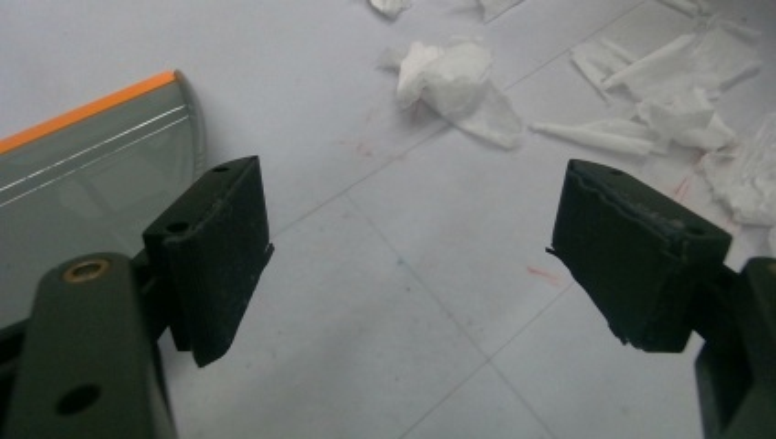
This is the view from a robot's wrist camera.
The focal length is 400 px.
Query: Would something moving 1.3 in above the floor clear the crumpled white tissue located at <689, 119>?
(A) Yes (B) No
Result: A
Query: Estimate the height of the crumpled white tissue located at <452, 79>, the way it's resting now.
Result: 1.0 in
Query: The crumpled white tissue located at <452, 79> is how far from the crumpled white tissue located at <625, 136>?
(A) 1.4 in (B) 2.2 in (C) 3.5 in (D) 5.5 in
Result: C
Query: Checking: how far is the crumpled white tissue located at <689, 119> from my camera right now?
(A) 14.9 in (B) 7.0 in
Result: B
